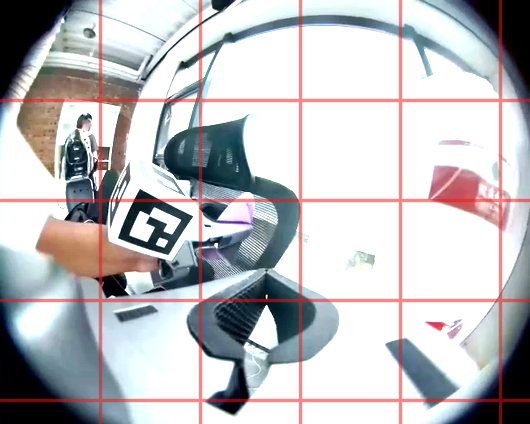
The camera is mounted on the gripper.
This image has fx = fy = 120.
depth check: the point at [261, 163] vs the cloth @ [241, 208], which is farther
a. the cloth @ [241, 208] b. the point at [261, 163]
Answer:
b. the point at [261, 163]
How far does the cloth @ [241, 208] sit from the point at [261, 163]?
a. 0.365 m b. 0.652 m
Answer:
b. 0.652 m
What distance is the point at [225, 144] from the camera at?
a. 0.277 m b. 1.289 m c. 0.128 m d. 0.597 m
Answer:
a. 0.277 m
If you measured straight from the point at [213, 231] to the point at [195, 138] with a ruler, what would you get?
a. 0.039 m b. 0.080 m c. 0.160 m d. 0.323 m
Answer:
d. 0.323 m
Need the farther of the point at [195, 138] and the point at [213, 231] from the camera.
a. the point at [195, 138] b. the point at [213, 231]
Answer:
a. the point at [195, 138]
